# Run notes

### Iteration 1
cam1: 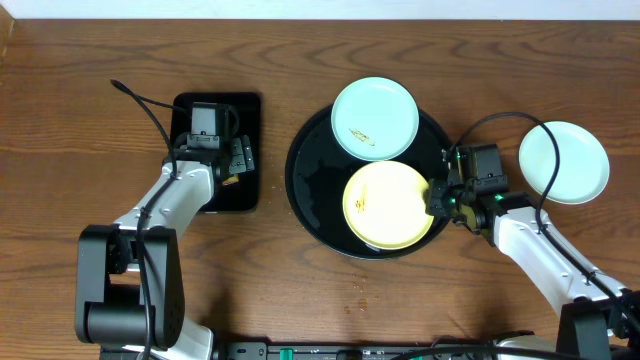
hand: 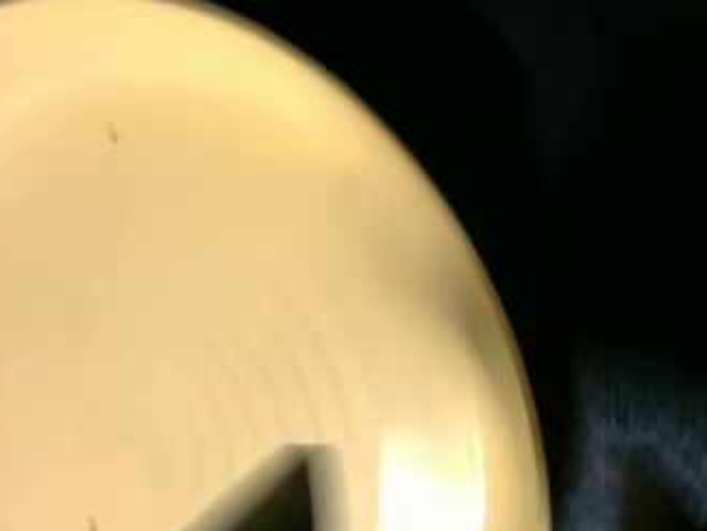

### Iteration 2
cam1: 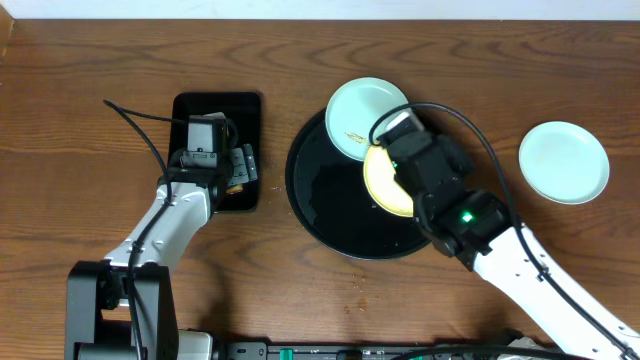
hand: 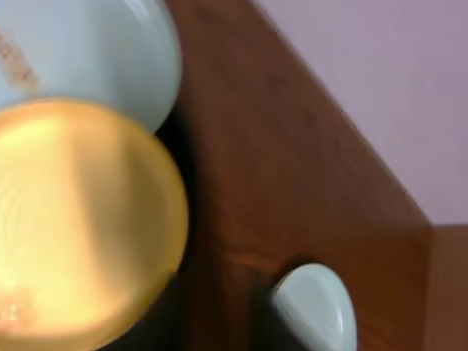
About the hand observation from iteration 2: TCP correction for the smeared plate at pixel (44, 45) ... left by 13.4 cm, up by 6.1 cm
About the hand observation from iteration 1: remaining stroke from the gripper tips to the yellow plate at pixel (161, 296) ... 5.1 cm
